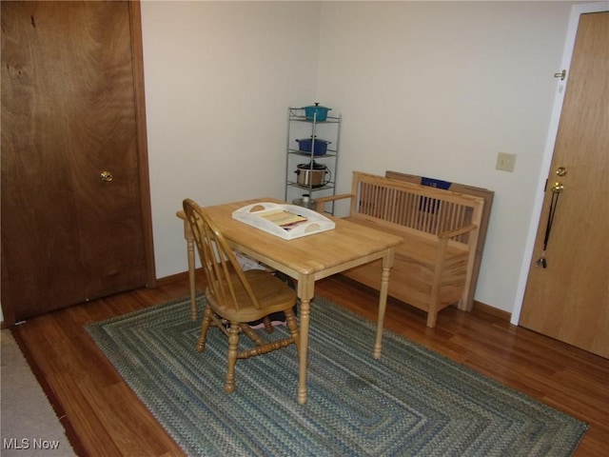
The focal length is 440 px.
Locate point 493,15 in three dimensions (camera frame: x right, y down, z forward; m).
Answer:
(1.21, -1.36, 2.79)

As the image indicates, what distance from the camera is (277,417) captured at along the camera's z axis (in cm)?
203

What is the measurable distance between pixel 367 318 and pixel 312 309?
1.27ft

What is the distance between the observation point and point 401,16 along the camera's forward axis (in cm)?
325

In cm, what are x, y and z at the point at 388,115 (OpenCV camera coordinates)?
(67, -90, 347)

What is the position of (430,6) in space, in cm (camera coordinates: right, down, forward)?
(89, -157, 308)

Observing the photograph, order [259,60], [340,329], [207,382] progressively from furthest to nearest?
[259,60], [340,329], [207,382]

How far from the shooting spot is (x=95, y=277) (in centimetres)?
302

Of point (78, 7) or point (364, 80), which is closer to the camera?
point (78, 7)

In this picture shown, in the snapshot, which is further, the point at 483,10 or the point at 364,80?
the point at 364,80

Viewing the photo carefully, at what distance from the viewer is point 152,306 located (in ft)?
9.91

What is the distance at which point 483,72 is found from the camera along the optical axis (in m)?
2.89

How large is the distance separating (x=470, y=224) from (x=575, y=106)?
92 centimetres

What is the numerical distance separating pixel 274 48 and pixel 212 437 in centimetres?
290

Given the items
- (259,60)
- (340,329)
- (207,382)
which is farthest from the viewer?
(259,60)

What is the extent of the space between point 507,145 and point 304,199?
1631 mm

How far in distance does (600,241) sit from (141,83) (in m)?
3.01

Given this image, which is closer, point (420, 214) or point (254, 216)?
point (254, 216)

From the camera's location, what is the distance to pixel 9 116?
244 cm

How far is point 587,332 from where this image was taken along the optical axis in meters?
2.71

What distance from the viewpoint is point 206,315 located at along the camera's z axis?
2422mm

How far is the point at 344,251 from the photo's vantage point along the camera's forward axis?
6.70ft

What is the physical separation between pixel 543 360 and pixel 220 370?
1.91 m
